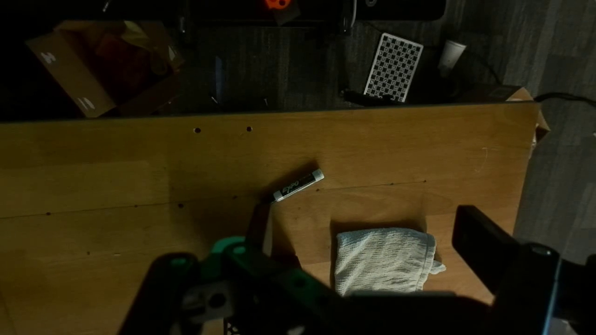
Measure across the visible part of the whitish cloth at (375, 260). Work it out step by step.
Actual size ≈ 19.4 cm
Edges: (336, 263), (433, 258)
Size in pixels = √((433 - 336)² + (263 - 258)²) = 97 px
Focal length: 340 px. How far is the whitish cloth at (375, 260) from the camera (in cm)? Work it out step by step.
Distance = focal length × actual size / size in pixels = 340 × 19.4 / 97 = 68.0 cm
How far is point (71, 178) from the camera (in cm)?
52.3
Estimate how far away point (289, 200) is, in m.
0.610
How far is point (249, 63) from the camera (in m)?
1.370
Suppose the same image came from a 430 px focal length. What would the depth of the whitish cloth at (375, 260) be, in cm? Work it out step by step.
Distance = focal length × actual size / size in pixels = 430 × 19.4 / 97 = 86.0 cm
